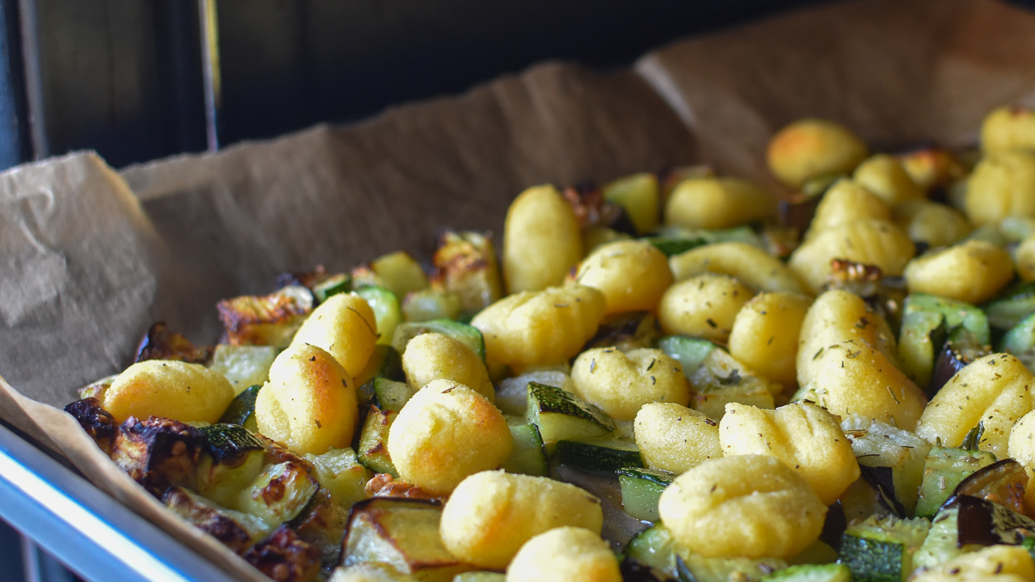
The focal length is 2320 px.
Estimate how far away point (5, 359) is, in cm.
47.1
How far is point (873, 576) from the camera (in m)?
0.40
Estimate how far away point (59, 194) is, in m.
0.49
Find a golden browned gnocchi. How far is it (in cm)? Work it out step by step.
Location: (743, 509)
Opposite edges: (660, 503), (824, 513)
Span in pixels = √((824 - 660)² + (513 - 503)²) = 164 px
Actual span ≈ 2.8 cm
Distance from the camera = focal length · actual span / span in pixels = 2320 · 2.8 / 164 = 39.6 cm
